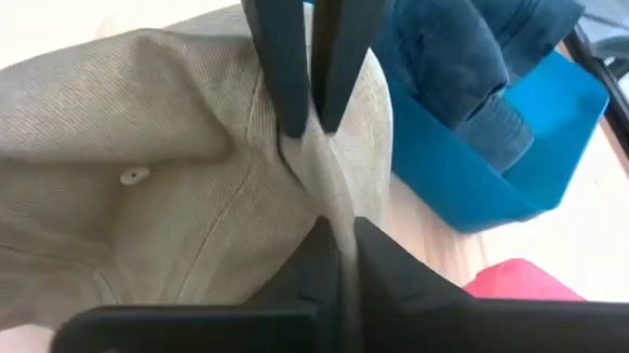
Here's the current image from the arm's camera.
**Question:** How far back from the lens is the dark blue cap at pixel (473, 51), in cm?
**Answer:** 20.3 centimeters

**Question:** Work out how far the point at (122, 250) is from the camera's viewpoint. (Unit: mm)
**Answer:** 118 millimeters

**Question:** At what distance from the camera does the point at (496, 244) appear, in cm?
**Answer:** 26.8 centimeters

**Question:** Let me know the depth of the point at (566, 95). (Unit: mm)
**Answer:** 314 millimeters

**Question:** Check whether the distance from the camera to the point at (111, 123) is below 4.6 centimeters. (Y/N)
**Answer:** N

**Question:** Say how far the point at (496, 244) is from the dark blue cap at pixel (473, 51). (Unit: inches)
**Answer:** 5.8 inches

